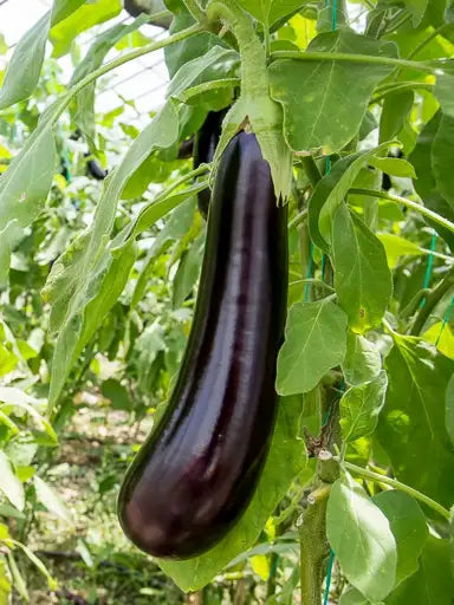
Question: please estimate depth for the small leaf @ (x=258, y=508)
Answer in meters.
Answer: 0.624 m

Question: Quick one: depth of the eggplant @ (x=218, y=373), in meters?
Answer: 0.573 m

Question: Say how far the small leaf @ (x=258, y=508) is from the eggplant @ (x=218, y=373). Answer in meters.
Answer: 0.090 m

Question: How far off is pixel (x=361, y=508) from whoever took this picture, in meters?
Answer: 0.578 m

